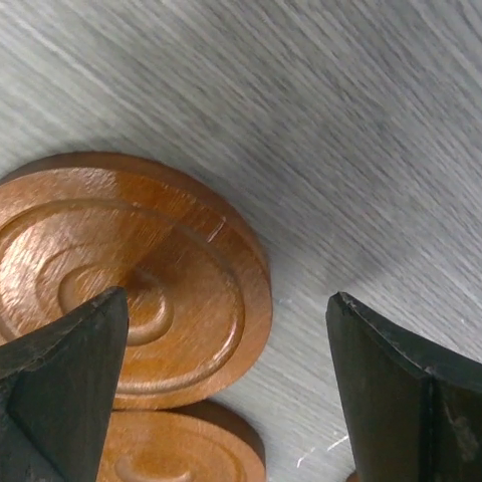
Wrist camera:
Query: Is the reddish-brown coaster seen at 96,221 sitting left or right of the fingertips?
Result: left
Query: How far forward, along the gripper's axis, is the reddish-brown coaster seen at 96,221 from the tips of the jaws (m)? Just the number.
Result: 0.010
